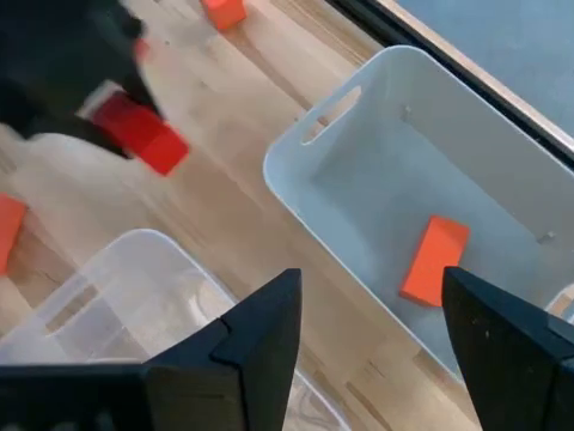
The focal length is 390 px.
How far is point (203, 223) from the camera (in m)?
0.312
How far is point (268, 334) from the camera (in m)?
0.072
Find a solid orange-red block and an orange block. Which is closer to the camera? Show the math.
Solid orange-red block: at (142, 133), depth ≈ 24.7 cm
Orange block: at (445, 235), depth ≈ 27.5 cm
Compare the depths: 24.7 < 27.5
Answer: solid orange-red block
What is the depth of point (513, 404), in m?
0.071
